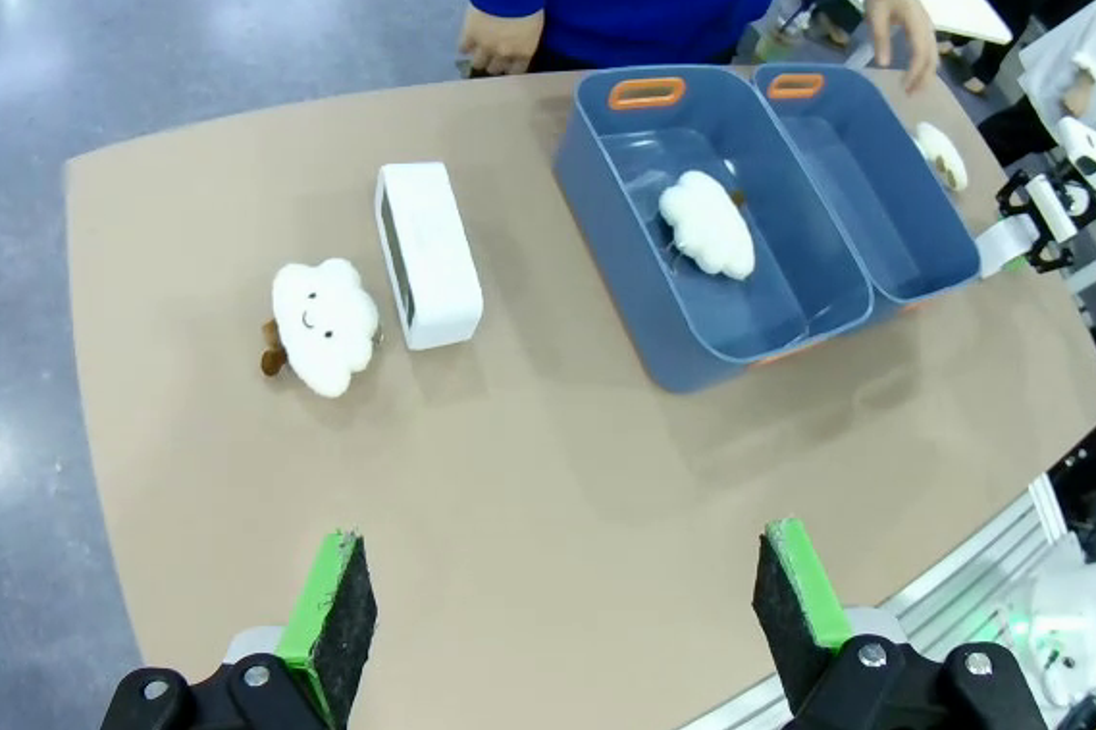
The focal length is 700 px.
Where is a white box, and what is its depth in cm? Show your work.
Pixel: (426, 255)
Endpoints: (404, 164), (450, 343)
Size in the image = sqrt((450 - 404)**2 + (343 - 164)**2) = 185 px
Actual size ~ 13.7 cm
Depth = focal length * actual size / size in the image = 700 * 13.7 / 185 = 51.8 cm
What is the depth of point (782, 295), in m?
0.65
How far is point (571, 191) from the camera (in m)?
0.60
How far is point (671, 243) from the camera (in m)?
0.63
